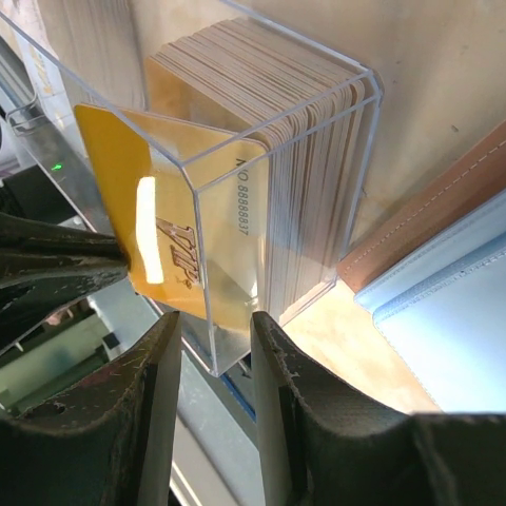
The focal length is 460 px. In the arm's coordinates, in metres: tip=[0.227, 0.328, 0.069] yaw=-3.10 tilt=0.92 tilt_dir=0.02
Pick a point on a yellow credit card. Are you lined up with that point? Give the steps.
Yellow credit card: at (148, 197)
Spot straight below the gripper: (215, 318)
Gap right in the image ≈ -0.021 m
Gap up in the image ≈ 0.040 m
Image right, in the arm's axes = (cos(yaw), sin(yaw)) = (cos(-3.10), sin(-3.10)) = (-0.999, -0.042)
Image up, in the arm's axes = (-sin(yaw), cos(yaw)) = (0.042, -0.999)
Move = gap right × image right + gap up × image up = -0.021 × (-0.999, -0.042) + 0.040 × (0.042, -0.999) = (0.023, -0.039) m
New position = tip + move = (0.227, 0.328) + (0.023, -0.039) = (0.250, 0.289) m
Length of the move = √(0.023² + (-0.039)²) = 0.045 m
Lined up (within 0.02 m)? 0.045 ≥ 0.02, so no
